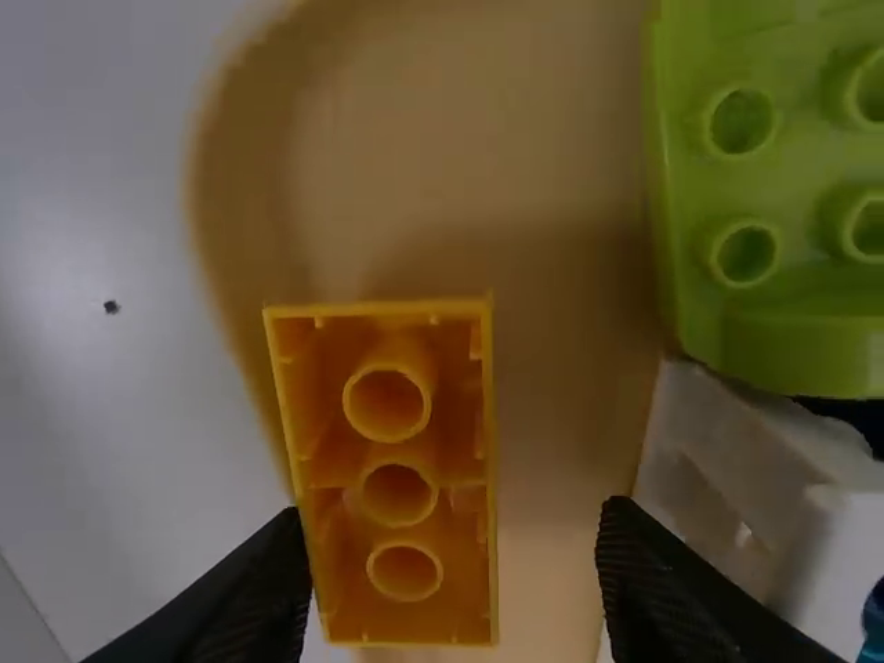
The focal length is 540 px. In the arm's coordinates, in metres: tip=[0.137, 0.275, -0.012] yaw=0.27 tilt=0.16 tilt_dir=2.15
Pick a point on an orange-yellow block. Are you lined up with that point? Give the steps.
Orange-yellow block: pixel (384, 386)
Spot straight below the gripper: (456, 528)
Error right in the picture ≈ -0.011 m
Error up in the picture ≈ 0.026 m
Picture right, in the arm's axes = (cos(yaw), sin(yaw)) = (cos(0.27), sin(0.27)) = (0.964, 0.267)
Picture up, in the arm's axes = (-sin(yaw), cos(yaw)) = (-0.267, 0.964)
Move = error right × picture right + error up × picture up = -0.011 × (0.964, 0.267) + 0.026 × (-0.267, 0.964) = (-0.018, 0.022) m
Goal = tip + move = (0.137, 0.275) + (-0.018, 0.022) = (0.119, 0.297) m
Distance to move = √((-0.018)² + 0.022²) = 0.028 m
Lined up (within 0.02 m)? 0.028 ≥ 0.02, so no
